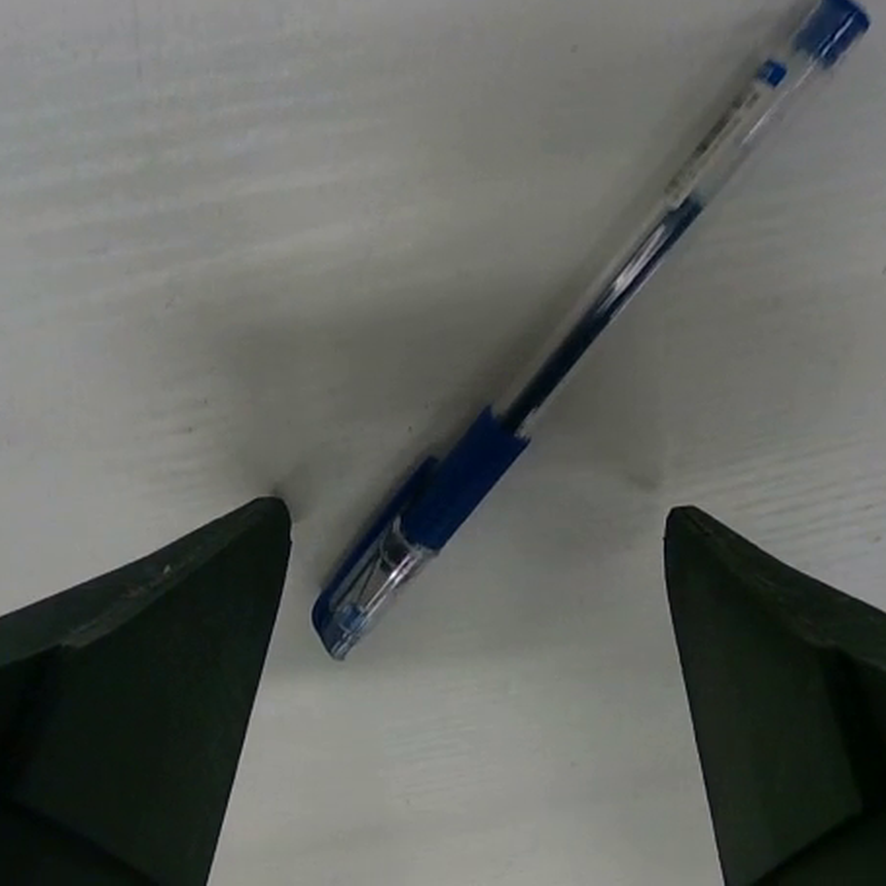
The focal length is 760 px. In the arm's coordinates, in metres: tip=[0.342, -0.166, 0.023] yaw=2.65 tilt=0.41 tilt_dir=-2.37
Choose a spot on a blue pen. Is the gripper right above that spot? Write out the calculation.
Blue pen: at (423, 515)
Spot straight below the gripper: (472, 517)
Error right in the image ≈ -0.010 m
Error up in the image ≈ 0.004 m
Image right, in the arm's axes = (cos(yaw), sin(yaw)) = (cos(2.65), sin(2.65)) = (-0.882, 0.472)
Image up, in the arm's axes = (-sin(yaw), cos(yaw)) = (-0.472, -0.882)
Move = error right × image right + error up × image up = -0.010 × (-0.882, 0.472) + 0.004 × (-0.472, -0.882) = (0.007, -0.008) m
New position = tip + move = (0.342, -0.166) + (0.007, -0.008) = (0.349, -0.174) m
Distance to move = √(0.007² + (-0.008)²) = 0.011 m
Lined up (within 0.02 m)? 0.011 < 0.02, so yes
